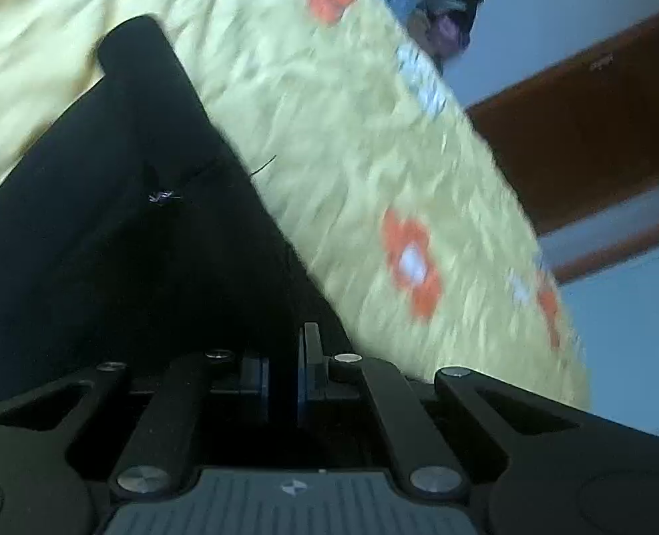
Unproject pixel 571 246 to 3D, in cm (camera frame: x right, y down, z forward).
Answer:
(134.1, -9.0, 252.4)

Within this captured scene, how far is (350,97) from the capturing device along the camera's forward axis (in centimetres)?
40.5

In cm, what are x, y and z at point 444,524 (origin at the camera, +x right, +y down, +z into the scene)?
(1.5, 3.2, 5.5)

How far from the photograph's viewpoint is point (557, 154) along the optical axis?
2.35 meters

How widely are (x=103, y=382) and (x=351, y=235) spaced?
264mm

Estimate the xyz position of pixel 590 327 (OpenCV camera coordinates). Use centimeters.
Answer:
(79.9, 19.9, 136.6)

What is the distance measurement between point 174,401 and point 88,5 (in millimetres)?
216

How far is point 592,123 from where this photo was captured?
2187 millimetres

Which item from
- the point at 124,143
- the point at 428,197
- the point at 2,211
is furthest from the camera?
the point at 428,197

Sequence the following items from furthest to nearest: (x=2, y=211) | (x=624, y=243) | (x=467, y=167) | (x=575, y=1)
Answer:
1. (x=575, y=1)
2. (x=624, y=243)
3. (x=467, y=167)
4. (x=2, y=211)

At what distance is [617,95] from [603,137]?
23.6 cm

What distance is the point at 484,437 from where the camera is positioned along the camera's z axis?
76 mm

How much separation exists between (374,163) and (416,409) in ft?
1.11

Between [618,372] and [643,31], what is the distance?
168.2cm

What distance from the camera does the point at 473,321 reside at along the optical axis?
0.47 m

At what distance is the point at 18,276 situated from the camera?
0.15 m

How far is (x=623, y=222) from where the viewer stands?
2.33 meters

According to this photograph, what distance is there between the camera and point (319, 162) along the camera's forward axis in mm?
335

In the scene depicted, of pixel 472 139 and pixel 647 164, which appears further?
pixel 647 164

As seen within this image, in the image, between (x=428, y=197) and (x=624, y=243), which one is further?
(x=624, y=243)

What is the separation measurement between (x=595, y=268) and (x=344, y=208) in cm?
151.2

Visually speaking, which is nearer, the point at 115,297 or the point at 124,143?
the point at 115,297

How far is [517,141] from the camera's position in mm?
2368
